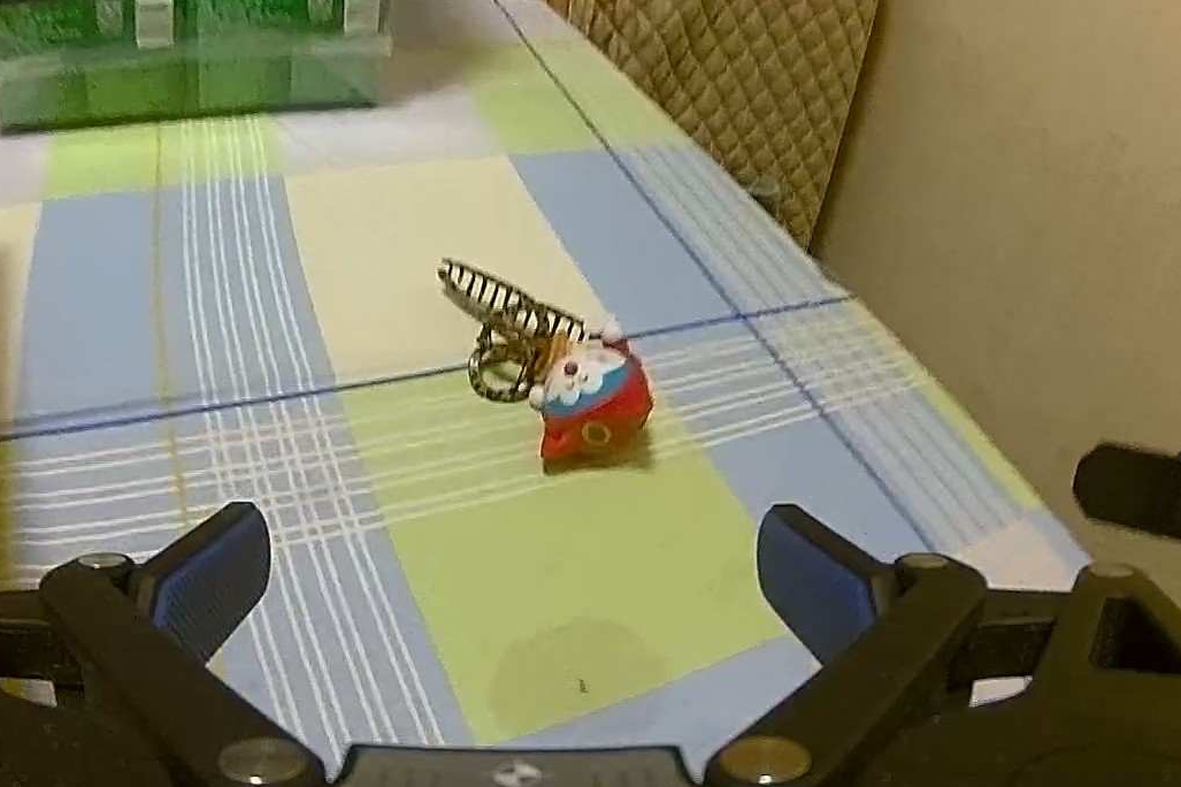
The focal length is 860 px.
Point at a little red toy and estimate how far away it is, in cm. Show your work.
Location: (590, 398)
Edges: (536, 407), (645, 377)
Size in pixels = sqrt((645 - 536)^2 + (407 - 377)^2) = 113 px
Actual size ≈ 4.7 cm
Distance from the camera = focal length * actual size / size in pixels = 860 * 4.7 / 113 = 35.8 cm
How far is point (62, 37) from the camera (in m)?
0.45
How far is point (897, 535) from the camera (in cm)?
35.5
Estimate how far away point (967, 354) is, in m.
0.94
